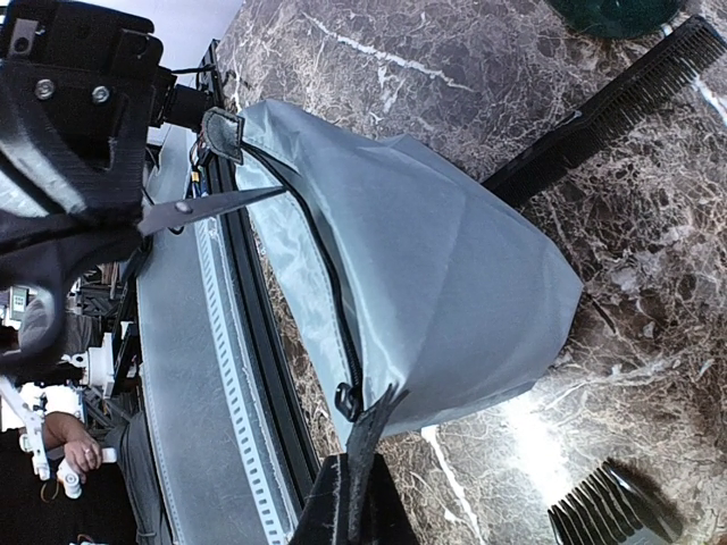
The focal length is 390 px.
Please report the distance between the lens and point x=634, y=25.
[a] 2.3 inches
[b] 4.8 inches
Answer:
[b] 4.8 inches
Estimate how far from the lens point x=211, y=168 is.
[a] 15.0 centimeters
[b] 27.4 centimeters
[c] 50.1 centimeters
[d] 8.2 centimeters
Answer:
[c] 50.1 centimeters
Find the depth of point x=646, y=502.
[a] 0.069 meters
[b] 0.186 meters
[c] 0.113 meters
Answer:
[c] 0.113 meters
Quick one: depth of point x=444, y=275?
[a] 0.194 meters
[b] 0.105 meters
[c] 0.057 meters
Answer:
[b] 0.105 meters
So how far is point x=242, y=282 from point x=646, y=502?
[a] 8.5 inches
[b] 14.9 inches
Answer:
[b] 14.9 inches
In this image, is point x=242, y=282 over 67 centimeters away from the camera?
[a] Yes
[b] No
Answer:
[b] No
